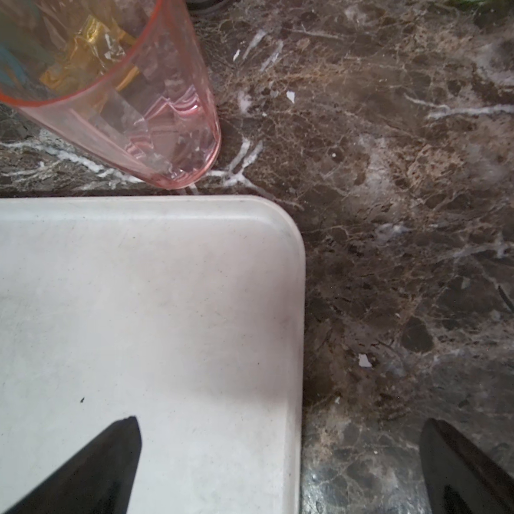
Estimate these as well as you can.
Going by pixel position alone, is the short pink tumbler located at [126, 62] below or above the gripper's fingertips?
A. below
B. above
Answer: B.
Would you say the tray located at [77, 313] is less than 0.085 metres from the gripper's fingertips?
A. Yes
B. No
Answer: B.
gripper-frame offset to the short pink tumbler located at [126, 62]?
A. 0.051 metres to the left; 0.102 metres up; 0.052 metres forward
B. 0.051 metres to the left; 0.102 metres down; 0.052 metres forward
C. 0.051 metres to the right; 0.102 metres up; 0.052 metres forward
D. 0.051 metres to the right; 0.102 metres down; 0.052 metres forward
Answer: A.
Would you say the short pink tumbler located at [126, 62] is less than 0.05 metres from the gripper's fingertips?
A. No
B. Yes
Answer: A.
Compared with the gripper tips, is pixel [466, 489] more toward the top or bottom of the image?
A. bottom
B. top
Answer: A.
